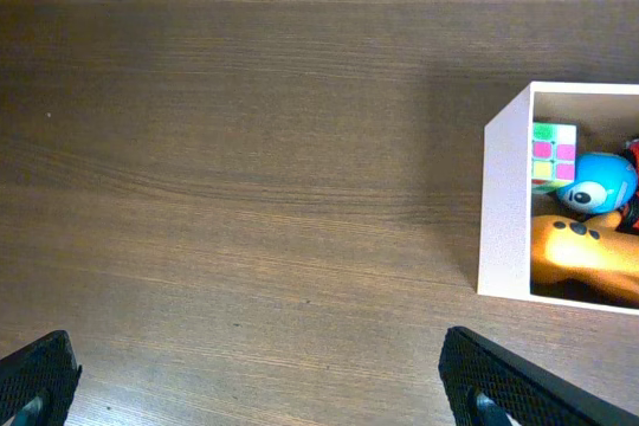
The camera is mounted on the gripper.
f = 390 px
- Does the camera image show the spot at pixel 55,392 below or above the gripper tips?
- below
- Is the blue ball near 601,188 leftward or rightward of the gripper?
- right
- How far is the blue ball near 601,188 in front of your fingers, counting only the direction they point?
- 253 millimetres
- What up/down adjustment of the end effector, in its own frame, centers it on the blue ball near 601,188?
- 61 millimetres down
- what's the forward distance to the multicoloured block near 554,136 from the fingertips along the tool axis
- 286 millimetres
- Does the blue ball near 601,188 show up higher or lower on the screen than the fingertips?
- higher
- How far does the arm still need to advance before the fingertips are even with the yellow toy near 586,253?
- 211 millimetres
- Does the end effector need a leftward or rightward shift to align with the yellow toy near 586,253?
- right
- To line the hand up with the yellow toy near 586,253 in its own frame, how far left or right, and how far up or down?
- 281 millimetres right; 105 millimetres down
